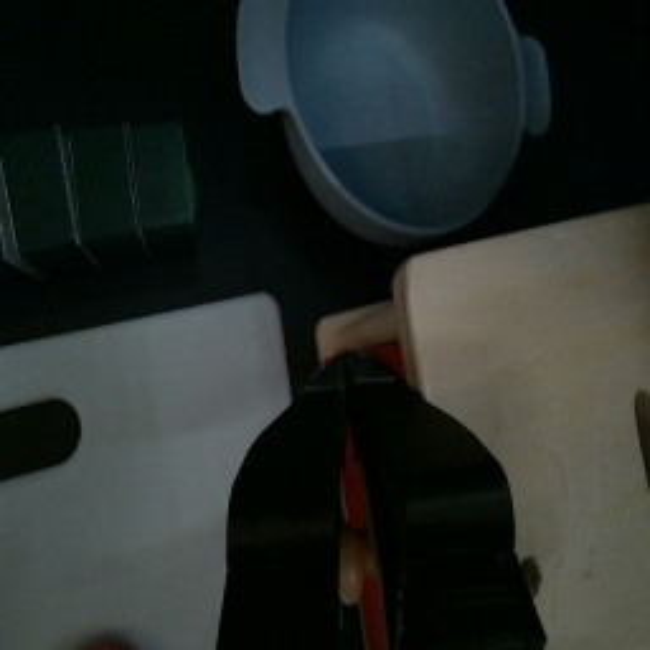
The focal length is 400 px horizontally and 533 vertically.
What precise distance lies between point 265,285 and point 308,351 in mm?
36

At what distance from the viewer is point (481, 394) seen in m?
0.122

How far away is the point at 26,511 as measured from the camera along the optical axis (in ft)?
0.596

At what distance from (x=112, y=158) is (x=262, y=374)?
10.4 centimetres

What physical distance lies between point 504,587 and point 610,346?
10.0 centimetres

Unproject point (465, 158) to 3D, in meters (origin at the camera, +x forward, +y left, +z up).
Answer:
(0.236, -0.085, 0.075)

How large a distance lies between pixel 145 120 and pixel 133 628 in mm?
191

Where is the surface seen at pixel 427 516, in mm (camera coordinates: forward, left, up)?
(70, -18, -25)

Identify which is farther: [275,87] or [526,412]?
[275,87]

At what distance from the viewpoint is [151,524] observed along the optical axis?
194 millimetres

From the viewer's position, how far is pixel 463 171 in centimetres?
23.5

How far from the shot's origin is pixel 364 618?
21.0 centimetres

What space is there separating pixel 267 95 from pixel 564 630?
196 millimetres

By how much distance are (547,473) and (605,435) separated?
0.025 m

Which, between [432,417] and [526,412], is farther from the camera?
[526,412]

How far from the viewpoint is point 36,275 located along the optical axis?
0.179 metres

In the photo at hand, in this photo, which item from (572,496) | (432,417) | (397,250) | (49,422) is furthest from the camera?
(397,250)

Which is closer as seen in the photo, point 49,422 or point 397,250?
point 49,422

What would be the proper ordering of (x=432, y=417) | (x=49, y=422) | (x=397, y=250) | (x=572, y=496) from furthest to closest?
(x=397, y=250), (x=49, y=422), (x=572, y=496), (x=432, y=417)

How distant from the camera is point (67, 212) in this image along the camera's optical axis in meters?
0.166

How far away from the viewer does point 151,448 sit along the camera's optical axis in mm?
197

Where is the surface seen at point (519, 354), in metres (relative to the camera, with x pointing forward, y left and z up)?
(0.126, -0.062, -0.007)

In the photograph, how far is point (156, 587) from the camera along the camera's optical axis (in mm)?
192
